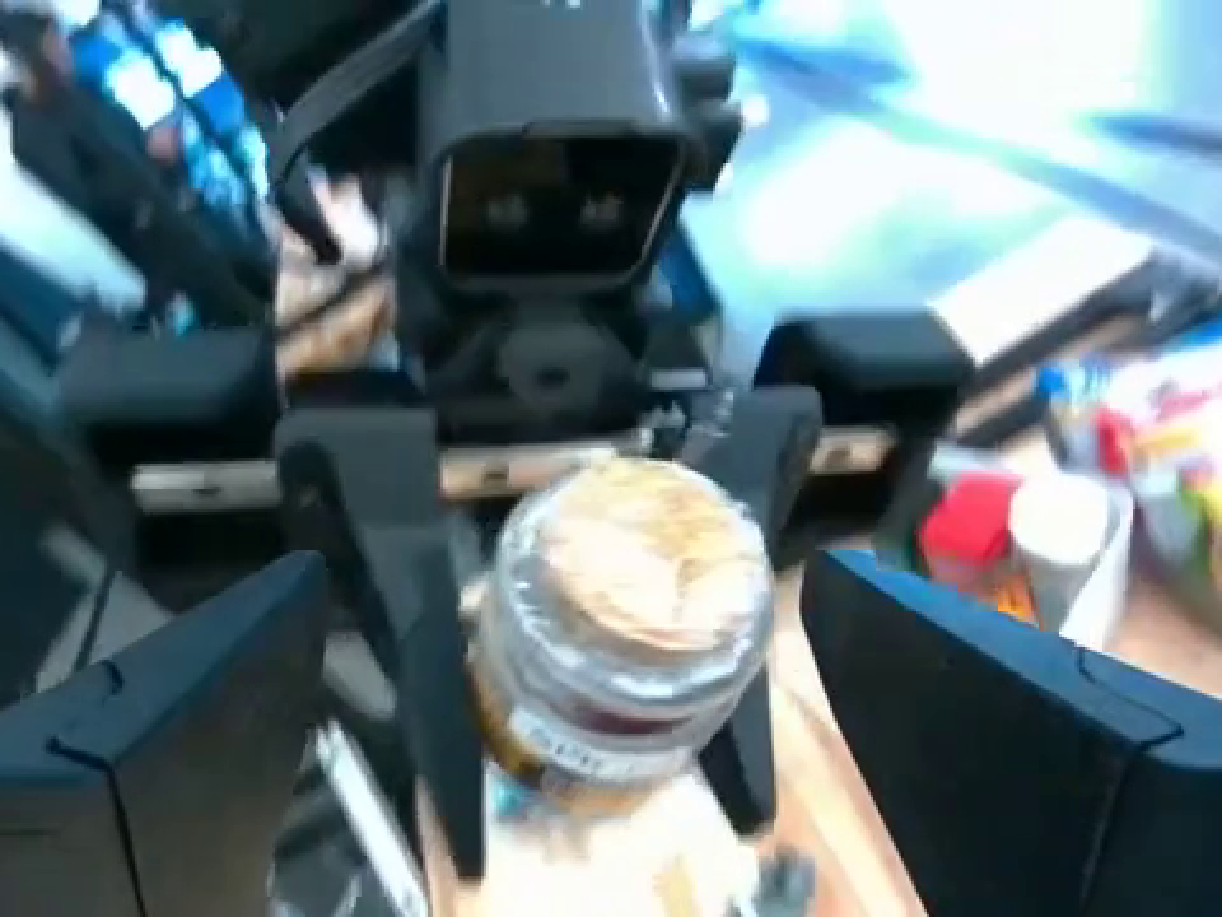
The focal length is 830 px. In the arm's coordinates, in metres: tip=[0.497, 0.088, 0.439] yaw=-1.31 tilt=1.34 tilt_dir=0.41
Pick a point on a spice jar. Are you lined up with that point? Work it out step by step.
Spice jar: at (625, 622)
Spot straight below the gripper: (584, 593)
Gap right in the image ≈ 0.007 m
Gap up in the image ≈ -0.010 m
Image right, in the arm's axes = (cos(yaw), sin(yaw)) = (cos(-1.31), sin(-1.31)) = (0.258, -0.966)
Image up, in the arm's axes = (-sin(yaw), cos(yaw)) = (0.966, 0.258)
Move = gap right × image right + gap up × image up = 0.007 × (0.258, -0.966) + (-0.010) × (0.966, 0.258) = (-0.008, -0.009) m
New position = tip + move = (0.497, 0.088) + (-0.008, -0.009) = (0.489, 0.079) m
Length of the move = √((-0.008)² + (-0.009)²) = 0.012 m
Lined up (within 0.02 m)? 0.012 < 0.02, so yes
